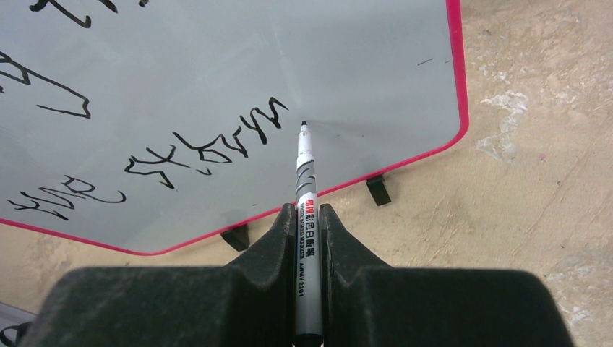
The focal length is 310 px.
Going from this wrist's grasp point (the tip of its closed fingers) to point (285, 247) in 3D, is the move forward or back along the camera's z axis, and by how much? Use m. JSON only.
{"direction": "back", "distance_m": 0.056}

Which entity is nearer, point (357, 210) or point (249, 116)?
point (249, 116)

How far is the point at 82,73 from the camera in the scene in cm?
14.8

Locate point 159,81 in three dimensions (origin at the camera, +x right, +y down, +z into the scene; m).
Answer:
(-0.077, -0.049, 0.157)

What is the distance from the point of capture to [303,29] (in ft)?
0.469

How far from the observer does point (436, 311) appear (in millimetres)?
32

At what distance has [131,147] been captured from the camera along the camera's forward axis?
0.196m

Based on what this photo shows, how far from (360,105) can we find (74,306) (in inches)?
6.97

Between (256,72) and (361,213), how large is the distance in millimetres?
173

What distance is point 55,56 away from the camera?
0.457 ft

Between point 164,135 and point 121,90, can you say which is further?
point 164,135

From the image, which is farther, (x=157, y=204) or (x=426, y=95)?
(x=157, y=204)

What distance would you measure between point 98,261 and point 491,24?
520mm

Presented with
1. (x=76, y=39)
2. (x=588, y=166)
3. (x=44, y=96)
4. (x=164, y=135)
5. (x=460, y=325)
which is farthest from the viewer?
(x=588, y=166)

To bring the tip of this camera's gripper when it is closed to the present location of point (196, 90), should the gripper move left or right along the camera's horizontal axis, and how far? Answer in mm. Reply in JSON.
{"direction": "left", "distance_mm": 59}

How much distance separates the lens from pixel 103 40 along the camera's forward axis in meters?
0.136

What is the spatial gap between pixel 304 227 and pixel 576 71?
26.0 centimetres

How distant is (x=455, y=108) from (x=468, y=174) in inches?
3.19

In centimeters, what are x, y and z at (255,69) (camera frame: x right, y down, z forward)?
(-2.9, -5.5, 15.9)

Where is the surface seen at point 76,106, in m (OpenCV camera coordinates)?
(-0.124, -0.038, 0.164)

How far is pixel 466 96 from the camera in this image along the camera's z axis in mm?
198

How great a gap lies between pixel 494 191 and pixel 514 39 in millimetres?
128

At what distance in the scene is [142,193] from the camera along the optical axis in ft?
0.794

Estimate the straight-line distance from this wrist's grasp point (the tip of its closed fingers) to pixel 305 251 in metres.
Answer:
0.040

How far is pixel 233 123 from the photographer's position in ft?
0.626

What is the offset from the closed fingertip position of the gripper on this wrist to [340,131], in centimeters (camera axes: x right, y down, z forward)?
(2.0, -5.7, 6.1)

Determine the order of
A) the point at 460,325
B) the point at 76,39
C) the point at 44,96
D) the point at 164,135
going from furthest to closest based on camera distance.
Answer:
the point at 164,135
the point at 44,96
the point at 76,39
the point at 460,325
